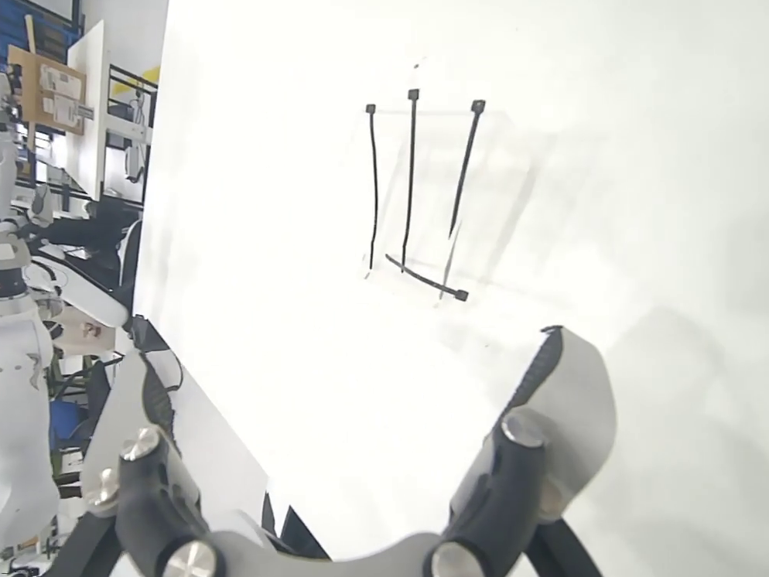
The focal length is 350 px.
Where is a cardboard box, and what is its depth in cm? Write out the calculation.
Pixel: (53, 90)
Opposite edges: (37, 123), (53, 60)
Size in the image = √((53 − 37)² + (123 − 60)²) = 65 px
Actual size ≈ 24.5 cm
Depth = focal length × actual size ÷ size in the image = 350 × 24.5 ÷ 65 = 131.9 cm
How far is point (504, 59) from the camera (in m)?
0.190
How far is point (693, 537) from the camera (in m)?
0.138
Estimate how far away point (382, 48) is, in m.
0.246
